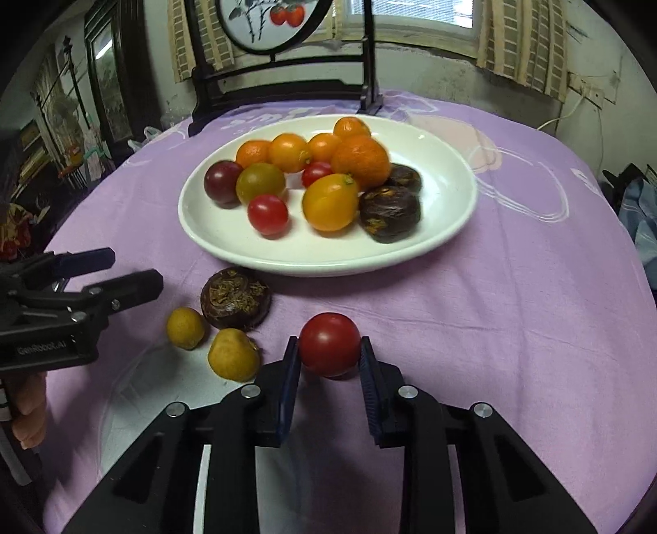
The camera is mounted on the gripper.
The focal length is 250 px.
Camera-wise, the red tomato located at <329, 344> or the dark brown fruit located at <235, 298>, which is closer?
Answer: the red tomato
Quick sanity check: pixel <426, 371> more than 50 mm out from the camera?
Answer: yes
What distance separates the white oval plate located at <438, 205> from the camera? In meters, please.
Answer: 0.184 m
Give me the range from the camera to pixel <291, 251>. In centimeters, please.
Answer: 16.7 cm
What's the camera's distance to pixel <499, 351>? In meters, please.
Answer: 0.121 m
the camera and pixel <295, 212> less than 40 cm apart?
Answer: yes
